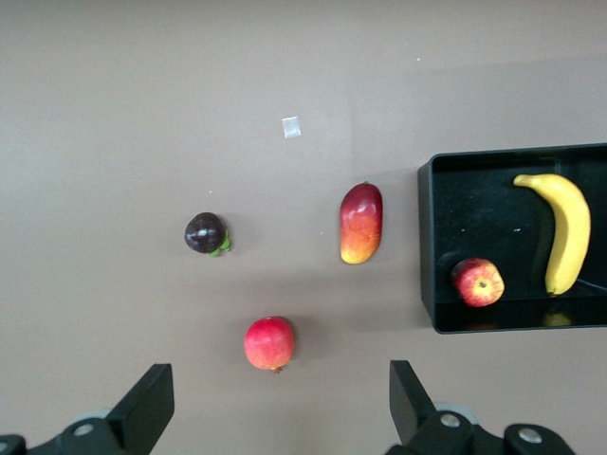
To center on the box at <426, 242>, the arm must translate right.
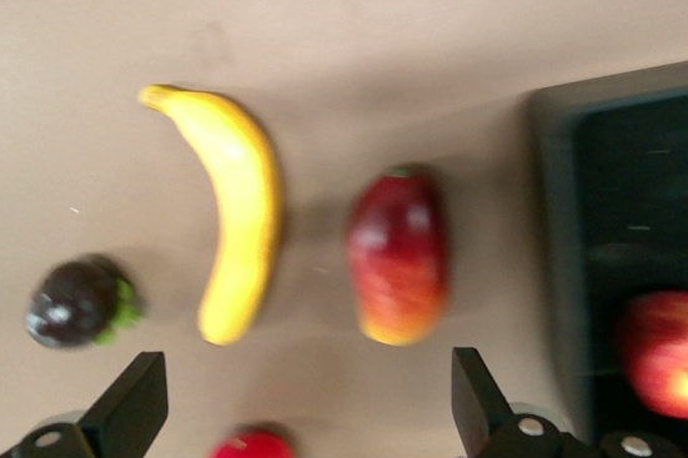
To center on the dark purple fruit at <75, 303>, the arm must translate left.
